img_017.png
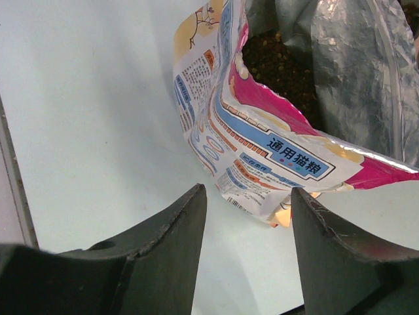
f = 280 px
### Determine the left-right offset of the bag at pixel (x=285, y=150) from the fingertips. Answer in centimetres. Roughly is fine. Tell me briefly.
Measured left/right from the fingertips, the bag at pixel (x=285, y=150) sits 3 centimeters to the right.

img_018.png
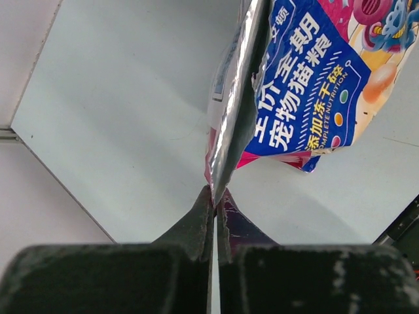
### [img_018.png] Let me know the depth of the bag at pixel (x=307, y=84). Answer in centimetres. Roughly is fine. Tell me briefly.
The estimated depth of the bag at pixel (x=307, y=84) from the camera is 20 centimeters.

